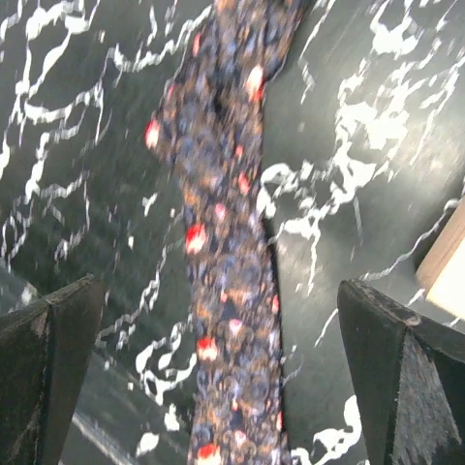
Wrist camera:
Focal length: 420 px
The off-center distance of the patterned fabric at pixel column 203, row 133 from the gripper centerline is 1.5 cm to the left.
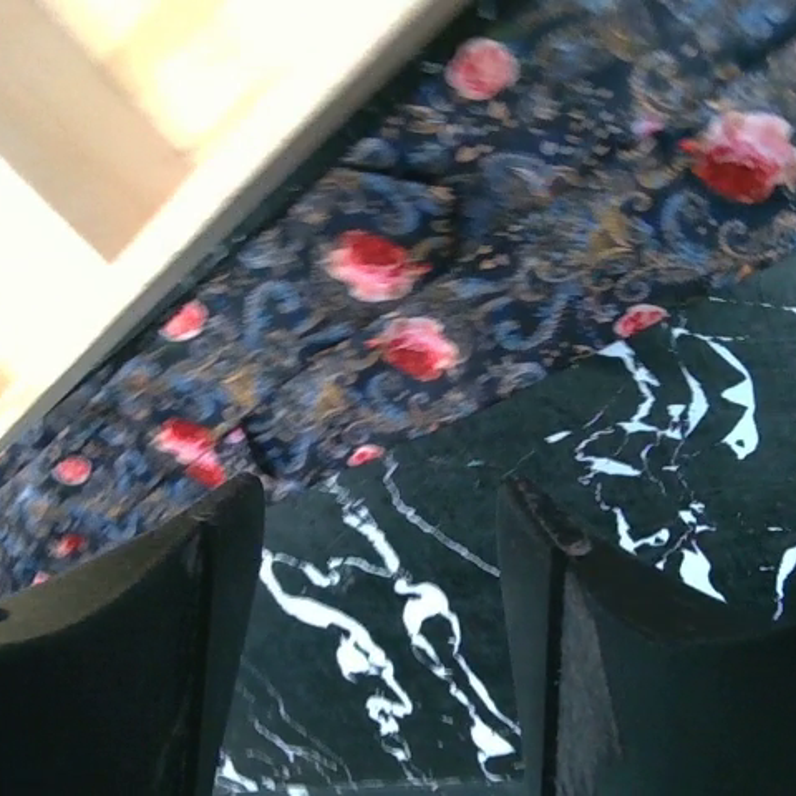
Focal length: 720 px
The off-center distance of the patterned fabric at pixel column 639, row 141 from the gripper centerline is 5.2 cm to the right.
